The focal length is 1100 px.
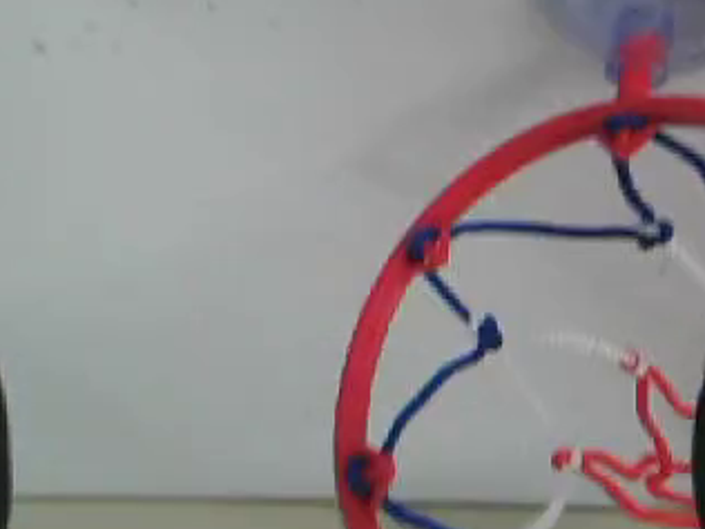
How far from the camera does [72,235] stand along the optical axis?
35.9 centimetres

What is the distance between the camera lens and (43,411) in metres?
0.526

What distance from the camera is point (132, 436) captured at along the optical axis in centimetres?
52.2

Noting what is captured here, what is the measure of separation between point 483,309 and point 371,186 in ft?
0.196

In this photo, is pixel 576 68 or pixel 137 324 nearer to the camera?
pixel 576 68

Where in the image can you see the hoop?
(639, 110)

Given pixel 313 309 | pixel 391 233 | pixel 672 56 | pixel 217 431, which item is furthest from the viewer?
pixel 217 431

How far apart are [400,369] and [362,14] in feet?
0.564

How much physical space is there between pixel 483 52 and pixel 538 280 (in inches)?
3.51

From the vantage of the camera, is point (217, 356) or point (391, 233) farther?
point (217, 356)

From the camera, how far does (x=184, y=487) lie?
1.851ft

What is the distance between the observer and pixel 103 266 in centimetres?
37.5

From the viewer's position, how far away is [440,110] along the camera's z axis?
253 millimetres

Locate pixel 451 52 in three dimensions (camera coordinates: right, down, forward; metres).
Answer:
(0.022, -0.046, 0.235)

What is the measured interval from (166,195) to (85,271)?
0.238 ft

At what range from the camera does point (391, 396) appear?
399 mm

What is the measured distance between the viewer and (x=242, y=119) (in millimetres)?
277

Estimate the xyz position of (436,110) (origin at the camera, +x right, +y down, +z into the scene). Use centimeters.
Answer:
(2.0, -3.6, 25.4)
